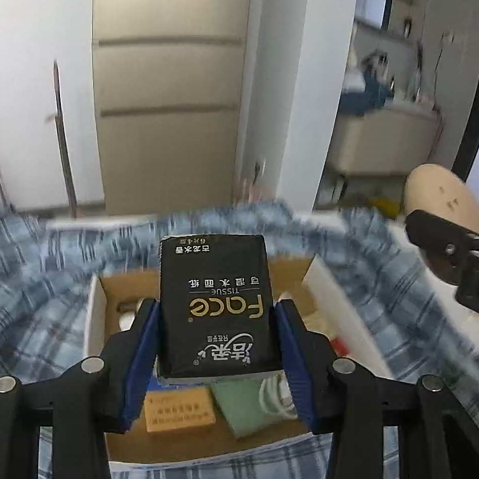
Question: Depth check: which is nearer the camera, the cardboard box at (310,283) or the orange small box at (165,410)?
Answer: The orange small box

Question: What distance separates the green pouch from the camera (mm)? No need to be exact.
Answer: Approximately 226 mm

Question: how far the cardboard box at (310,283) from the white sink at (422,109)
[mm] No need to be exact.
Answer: Approximately 1664 mm

